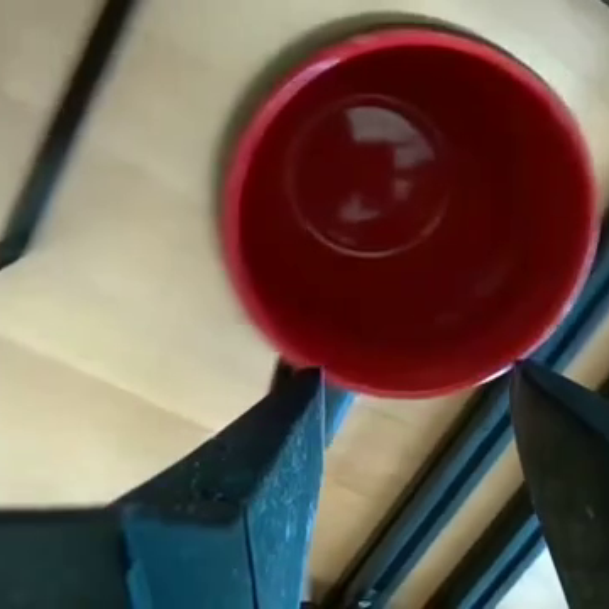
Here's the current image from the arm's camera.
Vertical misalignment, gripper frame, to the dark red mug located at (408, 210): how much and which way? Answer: Up 1.3 cm
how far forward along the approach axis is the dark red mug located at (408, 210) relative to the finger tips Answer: 12.5 cm
